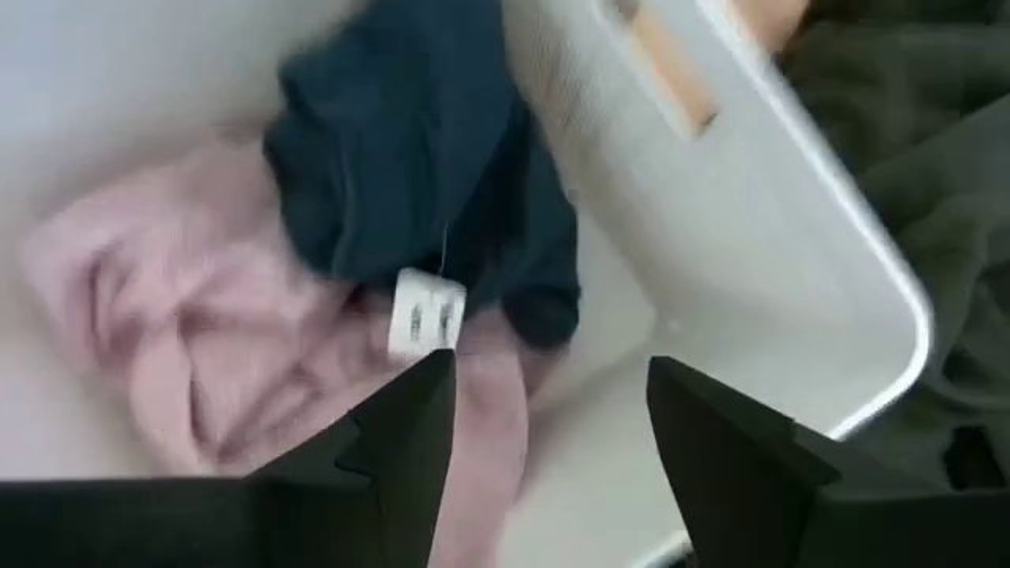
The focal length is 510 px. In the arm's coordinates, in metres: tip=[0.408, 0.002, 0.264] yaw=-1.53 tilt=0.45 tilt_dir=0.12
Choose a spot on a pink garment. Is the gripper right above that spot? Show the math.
Pink garment: pixel (237, 347)
Where the gripper would land: (537, 350)
Error right in the image ≈ -0.148 m
Error up in the image ≈ 0.001 m
Image right, in the arm's axes = (cos(yaw), sin(yaw)) = (cos(-1.53), sin(-1.53)) = (0.041, -0.999)
Image up, in the arm's axes = (-sin(yaw), cos(yaw)) = (0.999, 0.041)
Move = error right * image right + error up * image up = -0.148 * (0.041, -0.999) + 0.001 * (0.999, 0.041) = (-0.005, 0.148) m
Target = tip + move = (0.408, 0.002) + (-0.005, 0.148) = (0.403, 0.150) m
Distance to move = sqrt((-0.005)^2 + 0.148^2) = 0.148 m
Lined up (within 0.02 m)? 0.148 >= 0.02, so no
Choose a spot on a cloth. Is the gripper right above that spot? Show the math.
Cloth: pixel (407, 156)
Where the gripper would land: (537, 350)
Error right in the image ≈ -0.061 m
Error up in the image ≈ 0.091 m
Image right, in the arm's axes = (cos(yaw), sin(yaw)) = (cos(-1.53), sin(-1.53)) = (0.041, -0.999)
Image up, in the arm's axes = (-sin(yaw), cos(yaw)) = (0.999, 0.041)
Move = error right * image right + error up * image up = -0.061 * (0.041, -0.999) + 0.091 * (0.999, 0.041) = (0.088, 0.065) m
Target = tip + move = (0.408, 0.002) + (0.088, 0.065) = (0.496, 0.067) m
Distance to move = sqrt(0.088^2 + 0.065^2) = 0.109 m
Lined up (within 0.02 m)? 0.109 >= 0.02, so no
